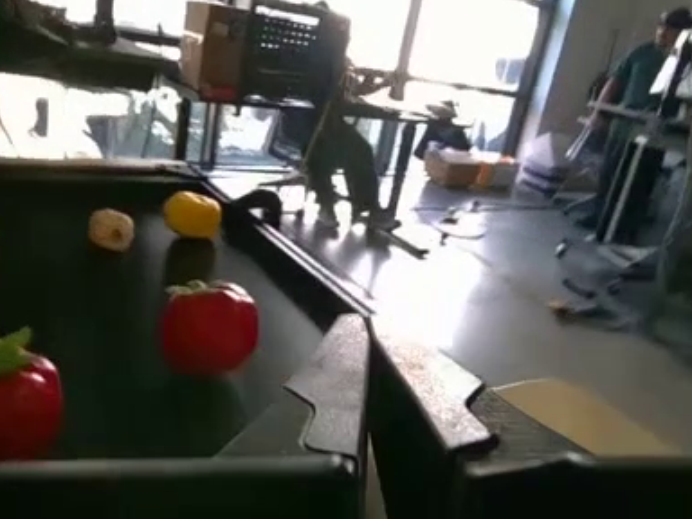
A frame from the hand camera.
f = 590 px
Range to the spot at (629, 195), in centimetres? Somewhere near 400.4 cm.
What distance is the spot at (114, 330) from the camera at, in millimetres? It's 439 mm away.
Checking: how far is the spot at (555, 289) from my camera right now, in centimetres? It's 339.7 cm away.
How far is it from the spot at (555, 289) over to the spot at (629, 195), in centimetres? Best guess: 111.1 cm.
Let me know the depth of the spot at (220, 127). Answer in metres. I'd say 3.830 m.
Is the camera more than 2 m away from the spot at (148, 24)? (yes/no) Yes
